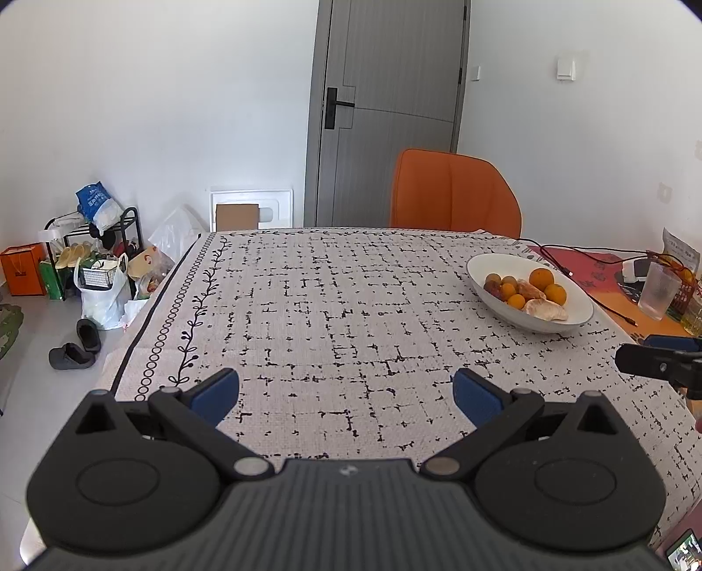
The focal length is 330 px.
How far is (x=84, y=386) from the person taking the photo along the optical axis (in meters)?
1.056

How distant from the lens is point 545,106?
100.2 centimetres

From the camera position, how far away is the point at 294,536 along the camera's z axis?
0.041 metres

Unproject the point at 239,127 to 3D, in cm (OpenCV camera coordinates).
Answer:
(-57.4, -87.3, 150.2)

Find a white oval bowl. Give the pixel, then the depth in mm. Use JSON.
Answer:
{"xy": [483, 268], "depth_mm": 469}

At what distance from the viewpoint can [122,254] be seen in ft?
4.470

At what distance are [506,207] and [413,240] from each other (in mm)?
525

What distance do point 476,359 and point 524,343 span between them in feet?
0.271

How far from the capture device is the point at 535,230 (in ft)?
3.929

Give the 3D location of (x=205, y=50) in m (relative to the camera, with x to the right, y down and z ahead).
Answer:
(-0.746, -1.266, 1.231)

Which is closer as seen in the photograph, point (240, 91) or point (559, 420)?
point (559, 420)

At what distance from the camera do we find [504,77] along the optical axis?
3.952 ft

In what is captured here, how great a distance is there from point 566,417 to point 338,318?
0.309m

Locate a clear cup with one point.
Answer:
[658,290]

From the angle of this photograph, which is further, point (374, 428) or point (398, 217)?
point (398, 217)

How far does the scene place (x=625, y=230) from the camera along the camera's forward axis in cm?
74.4

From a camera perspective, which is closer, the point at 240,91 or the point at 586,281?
the point at 586,281

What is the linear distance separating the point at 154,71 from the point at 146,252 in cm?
102.0

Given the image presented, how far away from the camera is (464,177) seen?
93.7 cm
